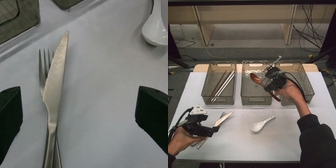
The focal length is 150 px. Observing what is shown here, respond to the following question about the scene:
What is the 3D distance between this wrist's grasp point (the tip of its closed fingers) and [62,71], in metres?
0.07

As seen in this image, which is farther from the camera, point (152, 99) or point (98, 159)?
point (98, 159)

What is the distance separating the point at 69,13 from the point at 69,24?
0.02m

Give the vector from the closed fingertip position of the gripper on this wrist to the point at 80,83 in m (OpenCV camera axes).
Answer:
(-0.001, -0.009, 0.085)

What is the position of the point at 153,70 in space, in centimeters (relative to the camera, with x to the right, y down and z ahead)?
(9.7, -1.9, 22.5)

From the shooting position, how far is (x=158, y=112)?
0.08m

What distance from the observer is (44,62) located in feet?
0.66

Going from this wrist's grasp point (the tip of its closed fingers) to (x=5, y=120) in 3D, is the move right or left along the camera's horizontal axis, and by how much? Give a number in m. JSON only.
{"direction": "left", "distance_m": 0.036}

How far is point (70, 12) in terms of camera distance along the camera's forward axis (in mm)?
245

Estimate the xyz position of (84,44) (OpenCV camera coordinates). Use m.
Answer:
(0.001, -0.058, 0.224)

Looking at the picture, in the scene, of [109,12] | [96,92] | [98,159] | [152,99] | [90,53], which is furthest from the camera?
[109,12]

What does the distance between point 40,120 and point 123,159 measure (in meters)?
0.10

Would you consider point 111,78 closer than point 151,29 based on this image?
Yes

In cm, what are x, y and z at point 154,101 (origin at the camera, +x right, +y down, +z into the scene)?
(3.7, 0.9, 8.5)

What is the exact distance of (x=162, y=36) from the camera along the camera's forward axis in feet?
0.77

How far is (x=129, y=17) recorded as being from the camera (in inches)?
10.24

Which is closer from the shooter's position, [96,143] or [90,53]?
[96,143]

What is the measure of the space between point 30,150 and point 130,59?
17.8 cm

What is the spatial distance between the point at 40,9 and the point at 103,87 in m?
0.16

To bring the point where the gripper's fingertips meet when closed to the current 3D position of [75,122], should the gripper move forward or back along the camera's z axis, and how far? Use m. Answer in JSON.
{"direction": "forward", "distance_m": 0.063}

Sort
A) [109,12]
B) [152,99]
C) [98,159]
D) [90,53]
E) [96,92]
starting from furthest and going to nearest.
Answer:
[109,12] > [90,53] > [96,92] > [98,159] > [152,99]

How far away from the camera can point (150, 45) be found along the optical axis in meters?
0.24

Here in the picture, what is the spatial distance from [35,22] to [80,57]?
0.09m

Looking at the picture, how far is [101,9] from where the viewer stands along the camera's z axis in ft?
0.85

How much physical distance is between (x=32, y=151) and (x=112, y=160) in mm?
87

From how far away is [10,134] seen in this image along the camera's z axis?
0.251 feet

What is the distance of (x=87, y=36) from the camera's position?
0.23 metres
